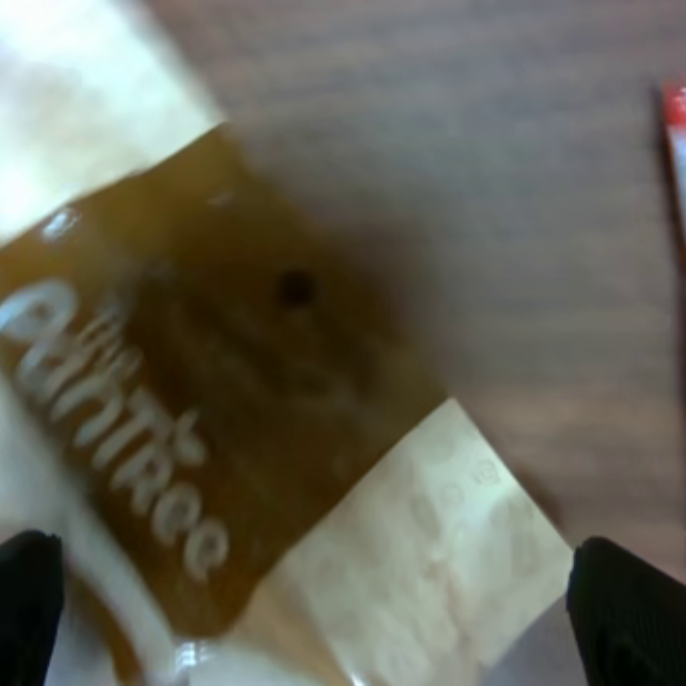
Swinging the camera left or right: which one points it more away from the snack bag at (35, 298)? Answer: right
To set a sponge in the same half of the image as the part of the snack bag at (35, 298), should the robot put it in the right or left half? Answer: left
